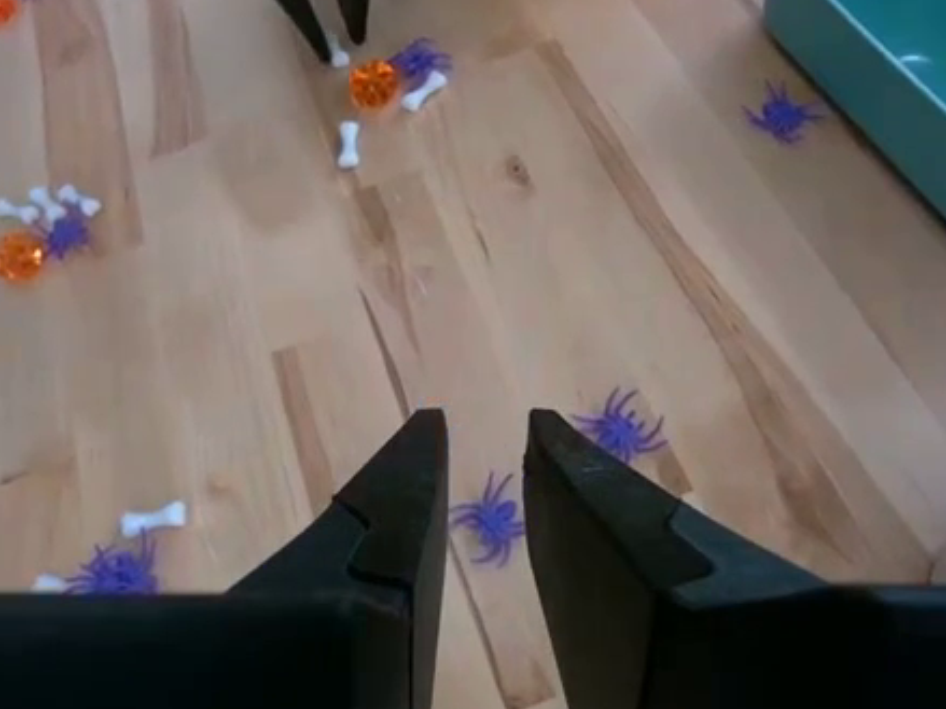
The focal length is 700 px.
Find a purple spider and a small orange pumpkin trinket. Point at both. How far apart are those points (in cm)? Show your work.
Purple spider: at (619, 434), depth ~ 25.5 cm
Small orange pumpkin trinket: at (16, 253), depth ~ 32.8 cm
Difference across the image ~ 27.5 cm
Depth difference = 32.8 - 25.5 = 7.3 cm
Total distance = sqrt(difference across the image**2 + depth difference**2) = sqrt(27.5**2 + 7.3**2) = 28.5 cm
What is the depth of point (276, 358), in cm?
28.9
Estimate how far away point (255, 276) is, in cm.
30.7
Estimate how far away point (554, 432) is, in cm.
9.7
